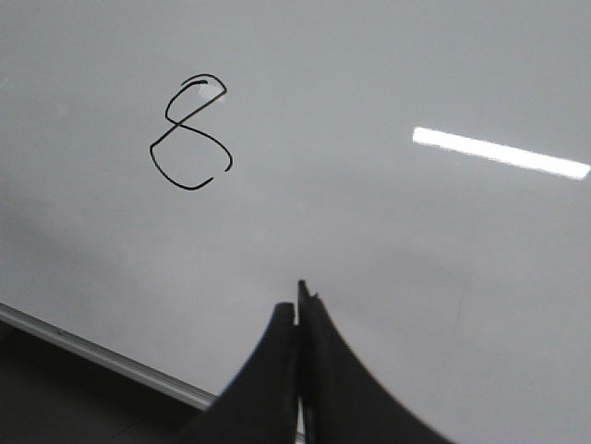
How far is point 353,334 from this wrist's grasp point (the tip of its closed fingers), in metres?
0.266

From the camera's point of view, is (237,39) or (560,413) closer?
(560,413)

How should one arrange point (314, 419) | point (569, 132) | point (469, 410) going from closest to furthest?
point (314, 419) < point (569, 132) < point (469, 410)

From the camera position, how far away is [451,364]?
0.346m

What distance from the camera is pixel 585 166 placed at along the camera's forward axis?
311 mm

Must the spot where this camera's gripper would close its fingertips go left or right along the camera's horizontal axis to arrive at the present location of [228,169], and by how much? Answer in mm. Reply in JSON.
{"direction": "left", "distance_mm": 58}

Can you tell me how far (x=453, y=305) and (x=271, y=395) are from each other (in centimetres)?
29.9

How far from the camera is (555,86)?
31.2cm

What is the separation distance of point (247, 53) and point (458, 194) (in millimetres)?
203

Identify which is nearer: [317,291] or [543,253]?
[543,253]

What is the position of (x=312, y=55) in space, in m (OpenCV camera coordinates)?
(0.016, -0.124, 0.361)

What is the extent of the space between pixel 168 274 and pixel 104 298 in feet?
0.259

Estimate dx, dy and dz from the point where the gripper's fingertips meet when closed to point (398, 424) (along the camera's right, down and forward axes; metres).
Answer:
(0.012, -0.002, -0.052)

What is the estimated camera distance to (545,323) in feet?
1.062

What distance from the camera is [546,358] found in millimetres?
325

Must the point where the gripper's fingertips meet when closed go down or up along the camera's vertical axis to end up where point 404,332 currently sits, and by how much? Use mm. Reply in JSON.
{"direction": "down", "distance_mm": 62}

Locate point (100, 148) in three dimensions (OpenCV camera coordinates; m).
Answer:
(-0.182, -0.059, 0.432)

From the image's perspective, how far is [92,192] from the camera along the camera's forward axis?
440 millimetres

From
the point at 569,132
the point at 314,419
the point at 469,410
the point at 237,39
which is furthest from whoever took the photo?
the point at 237,39

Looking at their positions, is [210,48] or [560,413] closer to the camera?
[560,413]

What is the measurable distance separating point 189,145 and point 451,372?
28.3 centimetres

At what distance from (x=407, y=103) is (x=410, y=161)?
4.3 cm

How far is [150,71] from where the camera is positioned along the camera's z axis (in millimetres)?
408

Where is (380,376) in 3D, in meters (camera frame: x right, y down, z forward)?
(0.071, 0.132, 0.365)

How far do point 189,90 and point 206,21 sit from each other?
0.191ft

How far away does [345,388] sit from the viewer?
0.244ft

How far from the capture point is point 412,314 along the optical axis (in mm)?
353
